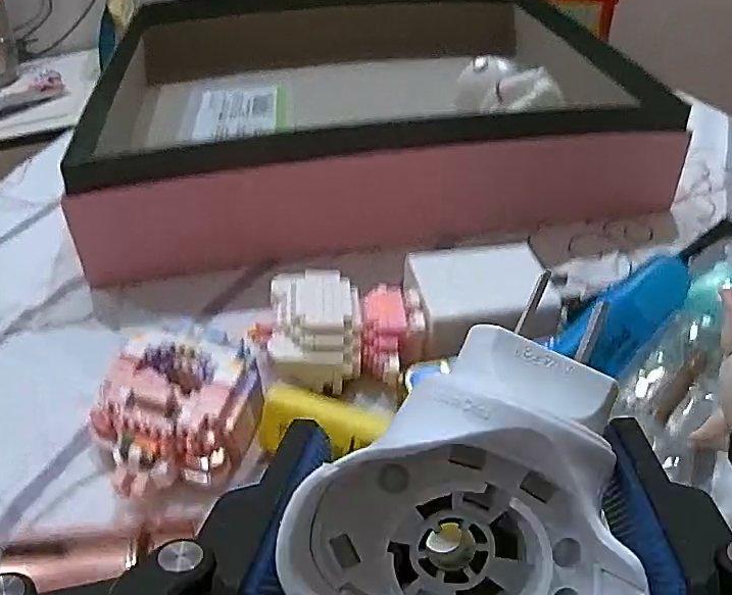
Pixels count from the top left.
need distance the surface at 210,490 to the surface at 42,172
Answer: 240 millimetres.
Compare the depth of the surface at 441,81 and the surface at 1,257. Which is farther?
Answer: The surface at 441,81.
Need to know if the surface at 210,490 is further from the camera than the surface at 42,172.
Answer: No.
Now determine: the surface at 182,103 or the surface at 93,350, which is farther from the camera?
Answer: The surface at 182,103.
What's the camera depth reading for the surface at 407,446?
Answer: 92 millimetres.
